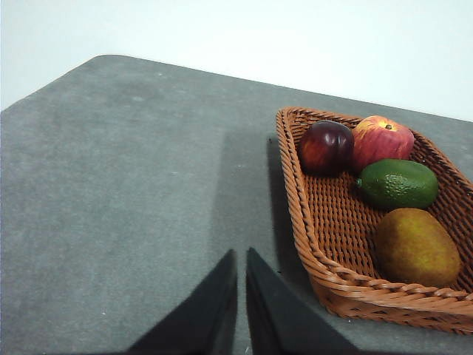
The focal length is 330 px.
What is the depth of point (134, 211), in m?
0.299
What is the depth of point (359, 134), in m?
0.387
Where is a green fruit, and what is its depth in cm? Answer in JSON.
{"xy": [397, 183], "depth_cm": 33.3}
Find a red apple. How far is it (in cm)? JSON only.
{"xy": [381, 143], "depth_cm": 37.1}
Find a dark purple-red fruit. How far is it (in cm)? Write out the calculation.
Location: (327, 146)
Endpoints: (326, 120), (326, 174)
Size in pixels = 174 - 120 = 54 px
True size: about 6.2 cm
Depth = focal length * true size / size in pixels = 330 * 6.2 / 54 = 37.9 cm
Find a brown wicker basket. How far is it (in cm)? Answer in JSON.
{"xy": [346, 285], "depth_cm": 19.9}
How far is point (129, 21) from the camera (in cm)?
63.5
